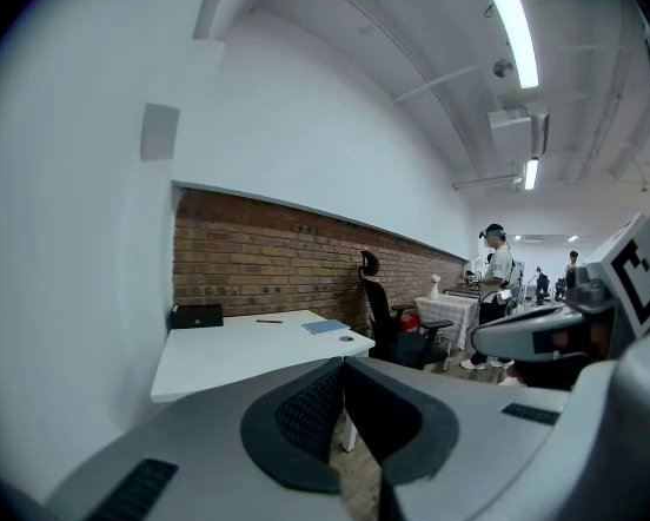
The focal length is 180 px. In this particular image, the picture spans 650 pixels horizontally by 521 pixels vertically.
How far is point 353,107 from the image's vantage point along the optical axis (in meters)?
1.273

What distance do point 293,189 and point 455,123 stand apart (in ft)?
8.604

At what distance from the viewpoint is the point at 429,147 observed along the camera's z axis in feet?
7.329

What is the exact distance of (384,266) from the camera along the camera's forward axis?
1.742 metres

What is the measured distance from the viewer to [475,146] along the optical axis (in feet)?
7.261

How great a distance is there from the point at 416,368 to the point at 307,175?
1.496 meters

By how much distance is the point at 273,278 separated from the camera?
1.087 meters

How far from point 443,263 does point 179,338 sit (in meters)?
3.581

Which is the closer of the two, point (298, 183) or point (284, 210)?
point (298, 183)

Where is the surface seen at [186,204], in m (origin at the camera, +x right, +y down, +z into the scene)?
(-0.722, -0.295, 0.797)

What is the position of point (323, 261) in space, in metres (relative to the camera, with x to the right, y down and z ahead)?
(-0.013, 0.004, 1.305)

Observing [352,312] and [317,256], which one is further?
[352,312]

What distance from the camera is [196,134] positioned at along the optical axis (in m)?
0.666

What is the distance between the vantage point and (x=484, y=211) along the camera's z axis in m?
3.592

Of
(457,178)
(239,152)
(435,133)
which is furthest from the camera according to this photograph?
(457,178)

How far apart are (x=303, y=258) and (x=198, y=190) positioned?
74.8cm

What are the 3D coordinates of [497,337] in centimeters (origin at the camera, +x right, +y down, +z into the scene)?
(15.3, 6.8, 10.9)

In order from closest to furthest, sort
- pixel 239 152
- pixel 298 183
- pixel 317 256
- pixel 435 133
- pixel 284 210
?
1. pixel 239 152
2. pixel 298 183
3. pixel 284 210
4. pixel 317 256
5. pixel 435 133

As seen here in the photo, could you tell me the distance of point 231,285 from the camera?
940 millimetres

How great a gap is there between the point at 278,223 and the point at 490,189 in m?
5.091

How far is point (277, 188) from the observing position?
37.10 inches

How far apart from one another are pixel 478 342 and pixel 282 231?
1111mm

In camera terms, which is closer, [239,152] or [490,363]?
[239,152]
